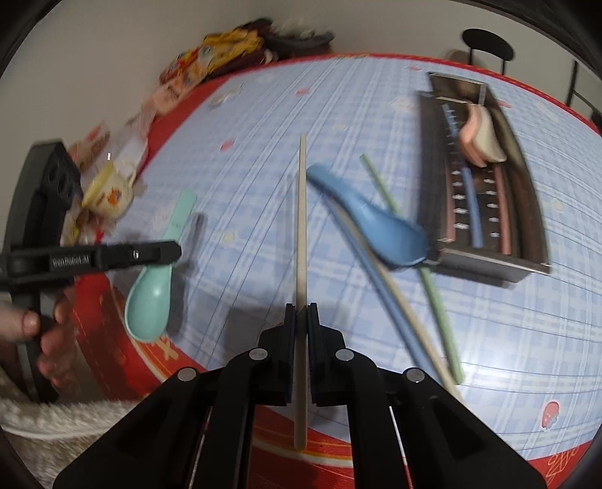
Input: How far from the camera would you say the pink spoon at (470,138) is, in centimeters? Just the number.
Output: 16.2
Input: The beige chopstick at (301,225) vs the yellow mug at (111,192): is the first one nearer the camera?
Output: Yes.
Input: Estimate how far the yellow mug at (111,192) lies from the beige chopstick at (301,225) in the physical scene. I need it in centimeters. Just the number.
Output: 38.2
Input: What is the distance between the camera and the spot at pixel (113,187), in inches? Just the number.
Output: 12.1
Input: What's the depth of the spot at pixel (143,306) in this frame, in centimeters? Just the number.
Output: 14.8
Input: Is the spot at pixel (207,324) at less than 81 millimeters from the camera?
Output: No.
